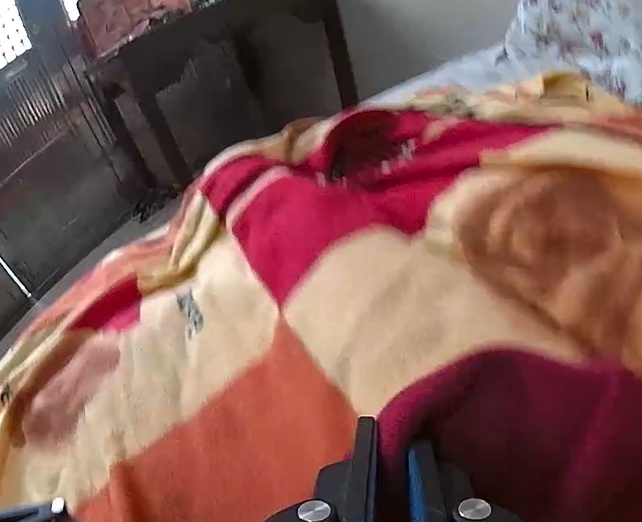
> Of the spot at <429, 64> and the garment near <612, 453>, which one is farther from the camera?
spot at <429, 64>
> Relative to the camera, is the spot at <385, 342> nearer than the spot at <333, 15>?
Yes
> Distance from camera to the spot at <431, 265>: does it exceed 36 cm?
No
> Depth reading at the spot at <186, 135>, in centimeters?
210.6
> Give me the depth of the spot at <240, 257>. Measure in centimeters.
28.8
